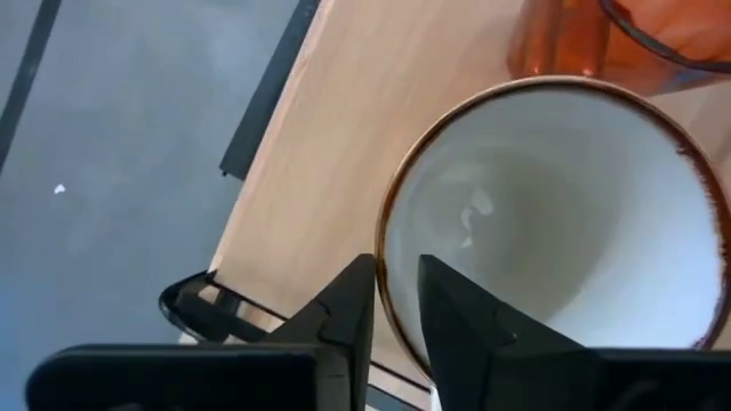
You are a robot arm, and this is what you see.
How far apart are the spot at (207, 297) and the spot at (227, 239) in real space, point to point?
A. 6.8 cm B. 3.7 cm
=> B. 3.7 cm
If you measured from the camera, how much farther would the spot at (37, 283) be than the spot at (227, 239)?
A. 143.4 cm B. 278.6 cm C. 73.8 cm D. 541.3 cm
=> C. 73.8 cm
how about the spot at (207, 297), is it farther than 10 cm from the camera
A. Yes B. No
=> A. Yes
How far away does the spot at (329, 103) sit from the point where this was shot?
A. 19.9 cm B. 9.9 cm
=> A. 19.9 cm
